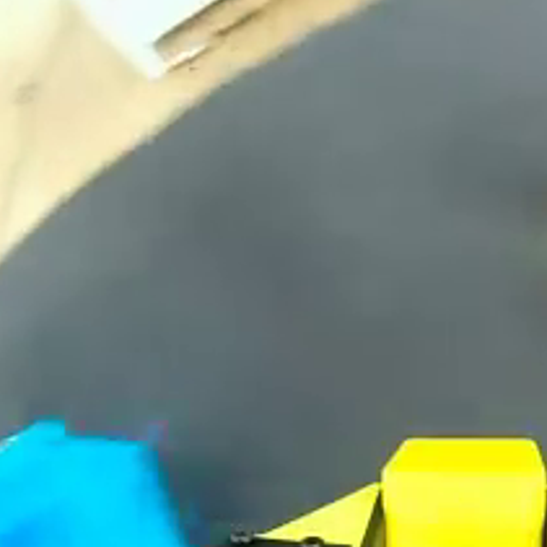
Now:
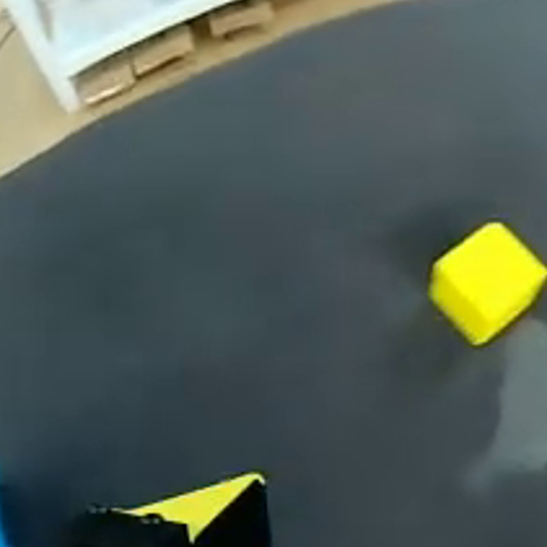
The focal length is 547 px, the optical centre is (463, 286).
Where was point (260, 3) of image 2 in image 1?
out of view
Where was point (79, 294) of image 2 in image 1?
[215, 273]
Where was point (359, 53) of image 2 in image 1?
[464, 7]
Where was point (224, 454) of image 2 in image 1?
[381, 414]
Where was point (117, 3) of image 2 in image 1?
out of view
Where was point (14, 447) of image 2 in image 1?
[164, 428]
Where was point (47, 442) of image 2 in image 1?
[200, 419]
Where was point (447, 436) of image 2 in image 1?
out of view
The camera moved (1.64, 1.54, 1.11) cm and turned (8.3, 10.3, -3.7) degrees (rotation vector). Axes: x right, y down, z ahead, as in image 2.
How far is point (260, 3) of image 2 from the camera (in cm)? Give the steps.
Same point in image 1: out of view, so can't triangulate
Depth ≈ 126.1 cm
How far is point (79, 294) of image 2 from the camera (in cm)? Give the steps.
Same point in image 1: (215, 273)
Lens distortion: too large to triangulate
Depth ≈ 21.4 cm
